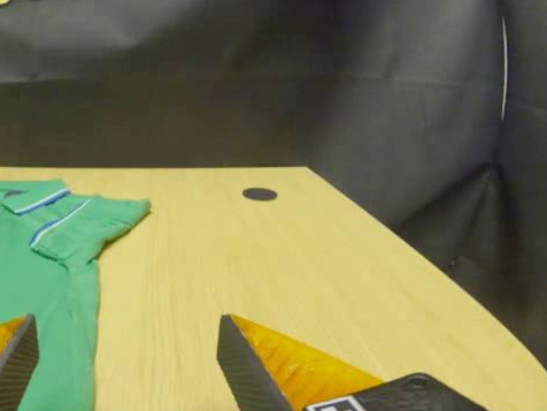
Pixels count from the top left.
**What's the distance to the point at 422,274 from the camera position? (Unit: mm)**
399 millimetres

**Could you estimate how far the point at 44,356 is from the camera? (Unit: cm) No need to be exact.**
21 centimetres

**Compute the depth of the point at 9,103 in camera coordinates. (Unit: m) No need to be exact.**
0.49 metres

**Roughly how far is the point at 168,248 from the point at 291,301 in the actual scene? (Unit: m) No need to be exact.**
0.15 metres

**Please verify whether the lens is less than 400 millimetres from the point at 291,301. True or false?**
true

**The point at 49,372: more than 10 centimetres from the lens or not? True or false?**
true

